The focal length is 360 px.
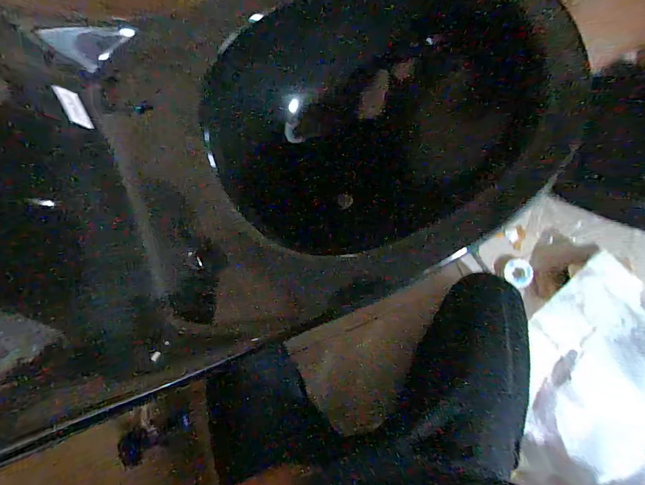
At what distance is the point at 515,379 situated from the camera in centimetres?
53.7

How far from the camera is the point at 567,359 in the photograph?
64.5 cm

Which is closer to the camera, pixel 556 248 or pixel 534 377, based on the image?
pixel 556 248

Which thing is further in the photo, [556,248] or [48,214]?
[556,248]

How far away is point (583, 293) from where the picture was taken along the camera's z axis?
654 millimetres

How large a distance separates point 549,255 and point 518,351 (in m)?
0.232

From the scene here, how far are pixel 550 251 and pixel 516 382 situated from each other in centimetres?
27.2

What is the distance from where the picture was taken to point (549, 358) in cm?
69.7

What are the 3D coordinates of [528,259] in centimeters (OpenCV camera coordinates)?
(38.6, 3.2, 67.7)

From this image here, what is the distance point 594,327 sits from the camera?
0.691m

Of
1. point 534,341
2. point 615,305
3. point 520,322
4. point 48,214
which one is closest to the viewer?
point 48,214

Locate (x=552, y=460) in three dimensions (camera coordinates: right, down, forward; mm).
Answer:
(448, 424, 703)

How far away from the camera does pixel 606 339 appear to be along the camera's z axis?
702mm

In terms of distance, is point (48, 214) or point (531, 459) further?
point (531, 459)

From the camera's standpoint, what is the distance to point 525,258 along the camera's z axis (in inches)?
26.64

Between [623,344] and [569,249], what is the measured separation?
0.243 meters

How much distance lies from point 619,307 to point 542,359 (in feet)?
0.541

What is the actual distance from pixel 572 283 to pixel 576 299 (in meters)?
0.038

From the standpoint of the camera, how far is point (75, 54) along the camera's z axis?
1.073 feet

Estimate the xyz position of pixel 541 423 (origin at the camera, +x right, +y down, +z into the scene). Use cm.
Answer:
(42.6, 35.1, 70.1)

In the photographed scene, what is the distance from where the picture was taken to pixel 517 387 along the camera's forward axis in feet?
1.754

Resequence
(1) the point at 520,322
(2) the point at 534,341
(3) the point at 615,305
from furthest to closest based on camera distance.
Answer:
(2) the point at 534,341 > (3) the point at 615,305 > (1) the point at 520,322

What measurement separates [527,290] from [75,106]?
74.9 cm
